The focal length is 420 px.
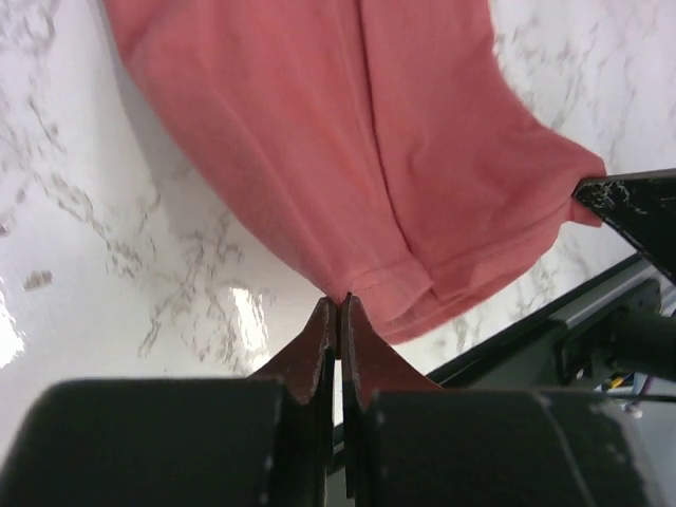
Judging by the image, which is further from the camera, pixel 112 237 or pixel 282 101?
pixel 282 101

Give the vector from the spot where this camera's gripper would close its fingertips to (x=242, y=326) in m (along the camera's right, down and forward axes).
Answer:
(-0.054, 0.021, 0.079)

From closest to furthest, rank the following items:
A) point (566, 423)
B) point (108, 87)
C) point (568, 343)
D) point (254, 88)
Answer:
1. point (566, 423)
2. point (108, 87)
3. point (254, 88)
4. point (568, 343)

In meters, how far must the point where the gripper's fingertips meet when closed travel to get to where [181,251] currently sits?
0.102

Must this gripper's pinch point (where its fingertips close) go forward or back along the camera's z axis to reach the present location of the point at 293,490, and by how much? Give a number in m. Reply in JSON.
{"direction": "back", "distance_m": 0.102}

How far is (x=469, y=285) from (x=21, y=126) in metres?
0.235

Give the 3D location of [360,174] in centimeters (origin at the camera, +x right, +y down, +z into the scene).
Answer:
(1.0, -4.9, 25.0)

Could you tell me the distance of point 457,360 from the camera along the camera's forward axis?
32.4 centimetres

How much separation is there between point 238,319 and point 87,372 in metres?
0.074

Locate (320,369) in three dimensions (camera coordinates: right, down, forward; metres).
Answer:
(-0.005, 0.023, 0.083)

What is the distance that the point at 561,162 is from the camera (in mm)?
243

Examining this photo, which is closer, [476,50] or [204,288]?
[204,288]

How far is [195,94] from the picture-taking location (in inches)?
7.35

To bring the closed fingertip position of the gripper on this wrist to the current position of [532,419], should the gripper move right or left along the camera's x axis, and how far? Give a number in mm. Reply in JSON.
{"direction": "right", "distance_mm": 16}

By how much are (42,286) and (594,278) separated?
45.3 cm

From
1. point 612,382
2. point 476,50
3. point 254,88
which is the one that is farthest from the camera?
point 612,382

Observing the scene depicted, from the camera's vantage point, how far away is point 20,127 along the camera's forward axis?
0.171m

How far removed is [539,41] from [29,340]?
0.405 m

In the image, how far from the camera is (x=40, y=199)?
0.578 ft

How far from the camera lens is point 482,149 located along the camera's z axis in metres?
0.283

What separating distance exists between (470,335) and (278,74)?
235 millimetres

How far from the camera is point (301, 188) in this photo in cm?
22.0

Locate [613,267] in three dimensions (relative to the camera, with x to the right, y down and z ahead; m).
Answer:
(0.286, 0.013, 0.436)

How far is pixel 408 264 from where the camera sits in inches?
10.02

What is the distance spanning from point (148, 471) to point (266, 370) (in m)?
0.055

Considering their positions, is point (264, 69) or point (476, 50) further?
point (476, 50)

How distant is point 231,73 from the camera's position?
20.4 cm
